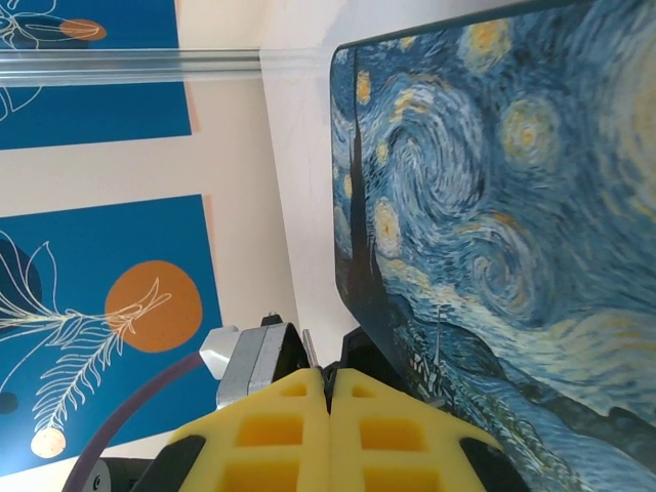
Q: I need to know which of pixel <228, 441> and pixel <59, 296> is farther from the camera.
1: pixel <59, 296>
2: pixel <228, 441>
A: 1
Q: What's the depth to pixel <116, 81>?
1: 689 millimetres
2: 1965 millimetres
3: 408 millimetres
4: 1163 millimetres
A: 1
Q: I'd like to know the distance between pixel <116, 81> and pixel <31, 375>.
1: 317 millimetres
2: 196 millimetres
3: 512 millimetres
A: 3
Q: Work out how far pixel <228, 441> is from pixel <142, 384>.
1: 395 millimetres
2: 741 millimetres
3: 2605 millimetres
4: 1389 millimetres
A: 2
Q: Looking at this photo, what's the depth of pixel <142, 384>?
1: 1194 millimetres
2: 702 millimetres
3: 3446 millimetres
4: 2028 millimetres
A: 2
